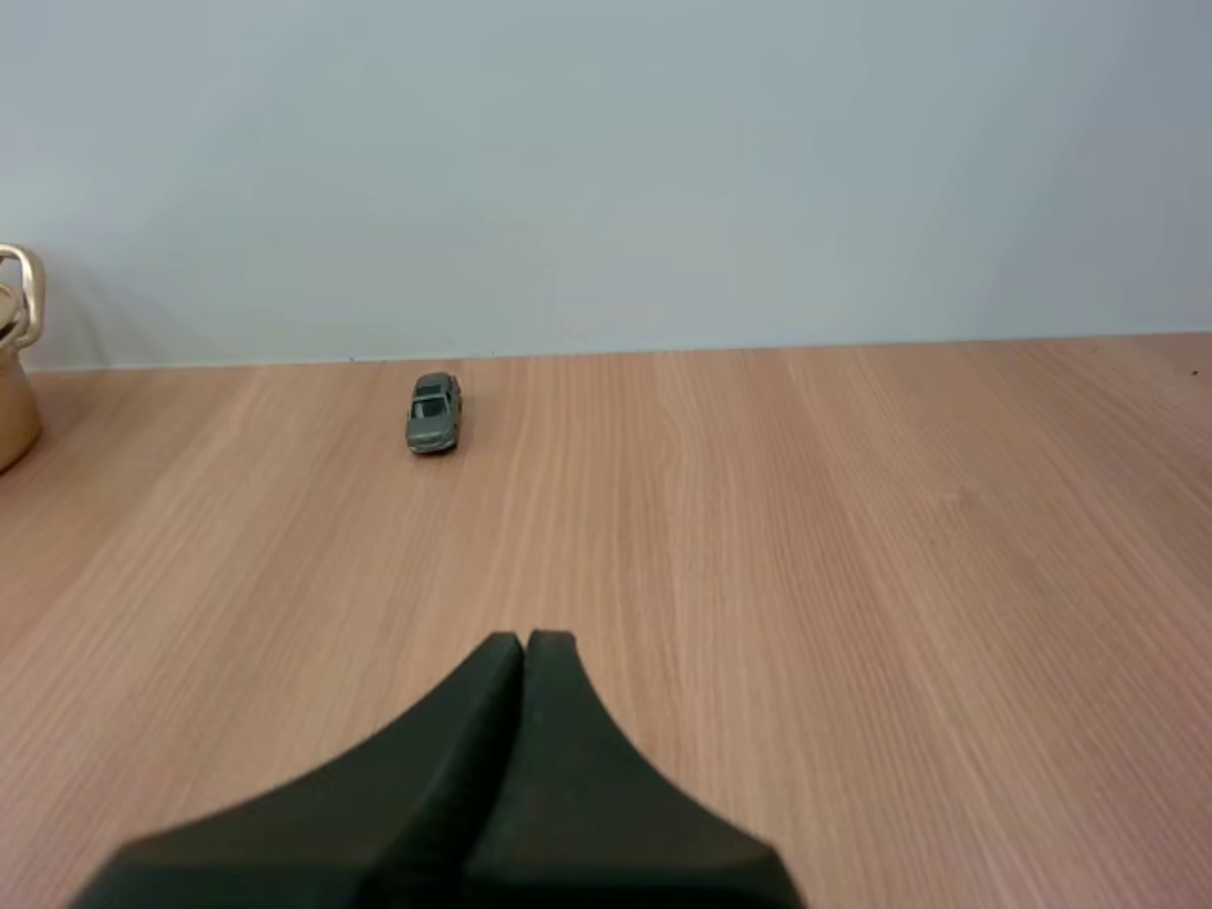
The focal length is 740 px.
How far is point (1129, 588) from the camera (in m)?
0.294
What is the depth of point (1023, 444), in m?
0.380
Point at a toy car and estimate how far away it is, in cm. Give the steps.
Location: (434, 411)
Edges: (408, 412), (461, 412)
Size in pixels = 461 - 408 = 53 px
Physical size ≈ 2.9 cm
Distance from the camera = focal length × physical size / size in pixels = 740 × 2.9 / 53 = 40.5 cm
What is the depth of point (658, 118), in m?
0.403
